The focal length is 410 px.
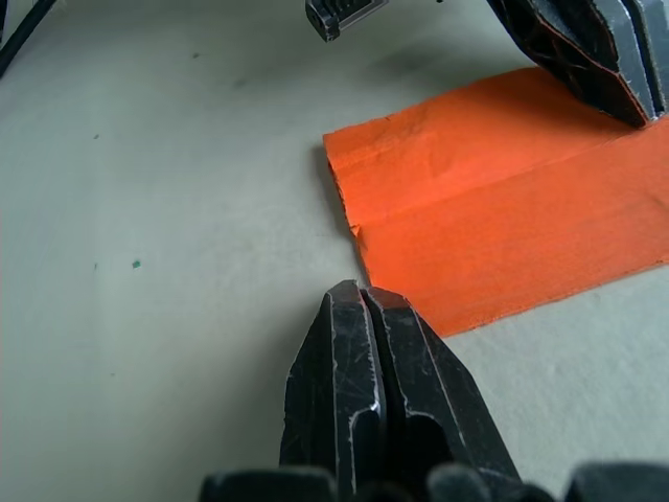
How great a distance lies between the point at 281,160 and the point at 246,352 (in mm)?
65

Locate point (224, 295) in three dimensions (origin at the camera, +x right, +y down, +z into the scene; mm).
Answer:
(-32, 13, 117)

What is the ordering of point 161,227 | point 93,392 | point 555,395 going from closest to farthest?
point 555,395
point 93,392
point 161,227

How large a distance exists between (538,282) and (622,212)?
1.16 inches

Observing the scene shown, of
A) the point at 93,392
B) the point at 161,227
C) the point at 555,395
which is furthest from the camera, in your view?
the point at 161,227

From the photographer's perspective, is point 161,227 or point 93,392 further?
point 161,227

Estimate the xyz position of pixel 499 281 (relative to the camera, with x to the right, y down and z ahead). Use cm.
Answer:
(4.0, 0.8, 10.0)

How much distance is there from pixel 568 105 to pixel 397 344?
9.8cm

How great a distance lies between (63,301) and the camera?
0.414 feet

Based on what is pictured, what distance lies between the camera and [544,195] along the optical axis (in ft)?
0.356

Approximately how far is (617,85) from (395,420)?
105mm

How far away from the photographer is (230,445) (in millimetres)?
94

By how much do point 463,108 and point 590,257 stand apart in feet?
0.195

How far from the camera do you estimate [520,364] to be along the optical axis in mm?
92

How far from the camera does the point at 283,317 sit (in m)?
0.110

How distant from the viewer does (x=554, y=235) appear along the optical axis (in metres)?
0.102

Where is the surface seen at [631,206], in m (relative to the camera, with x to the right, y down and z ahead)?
(0.076, -0.011, 0.102)

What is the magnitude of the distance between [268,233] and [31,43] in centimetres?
20.2

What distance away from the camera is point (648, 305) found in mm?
92

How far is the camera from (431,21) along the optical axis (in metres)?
0.152

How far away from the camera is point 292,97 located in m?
0.150

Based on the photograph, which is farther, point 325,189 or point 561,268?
point 325,189
